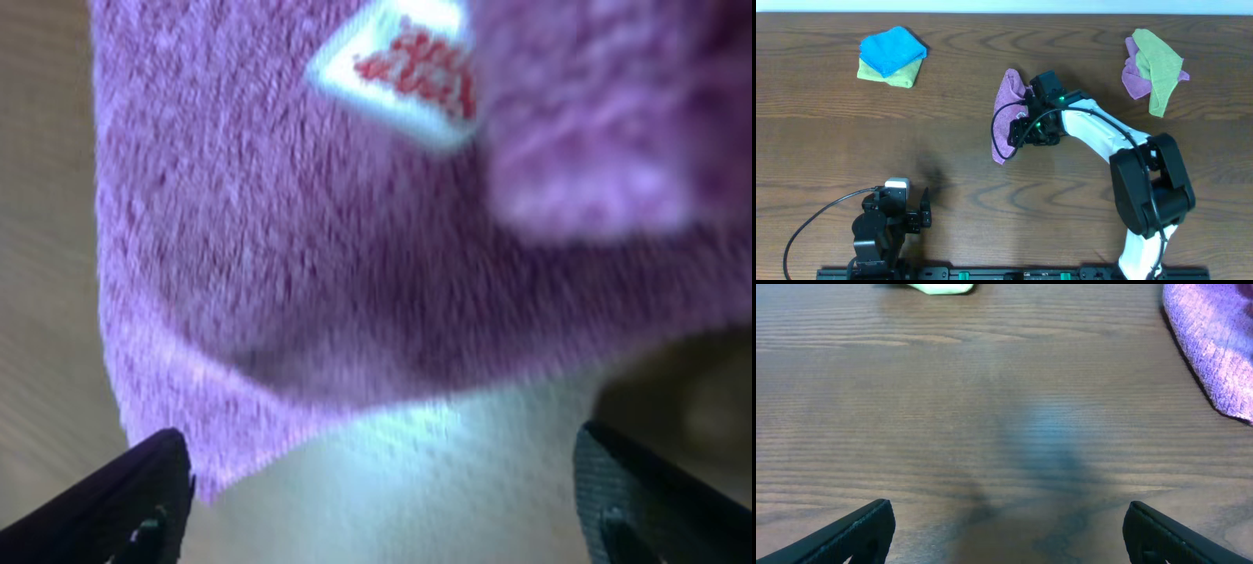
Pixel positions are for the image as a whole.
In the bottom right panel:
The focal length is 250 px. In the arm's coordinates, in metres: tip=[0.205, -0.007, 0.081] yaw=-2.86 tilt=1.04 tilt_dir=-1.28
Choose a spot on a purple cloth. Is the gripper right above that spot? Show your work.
Purple cloth: at (1214, 347)
Going straight down, the gripper lands at: (1006, 549)
Gap right in the image: about 0.210 m
Gap up in the image: about 0.182 m
Image right, in the arm's axes = (cos(yaw), sin(yaw)) = (cos(-2.86), sin(-2.86)) = (-0.961, -0.278)
Image up, in the arm's axes = (-sin(yaw), cos(yaw)) = (0.278, -0.961)
Move = gap right * image right + gap up * image up = 0.210 * (-0.961, -0.278) + 0.182 * (0.278, -0.961) = (-0.151, -0.233) m
New position = tip + move = (0.205, -0.007) + (-0.151, -0.233) = (0.054, -0.240) m
Length of the move = sqrt((-0.151)^2 + (-0.233)^2) = 0.278 m
Lined up (within 0.02 m)? 0.278 >= 0.02, so no
